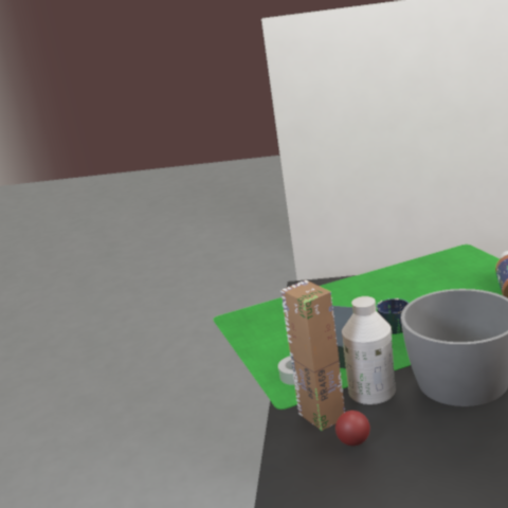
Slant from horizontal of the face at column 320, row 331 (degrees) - 90 deg
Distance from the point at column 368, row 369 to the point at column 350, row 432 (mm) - 103mm
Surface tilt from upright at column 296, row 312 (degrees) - 0 deg
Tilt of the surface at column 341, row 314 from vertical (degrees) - 90 deg
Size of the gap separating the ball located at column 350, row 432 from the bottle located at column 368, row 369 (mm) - 59mm
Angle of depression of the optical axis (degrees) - 21 deg
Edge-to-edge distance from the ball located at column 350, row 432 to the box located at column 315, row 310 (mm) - 25mm
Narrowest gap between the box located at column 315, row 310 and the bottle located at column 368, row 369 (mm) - 33mm
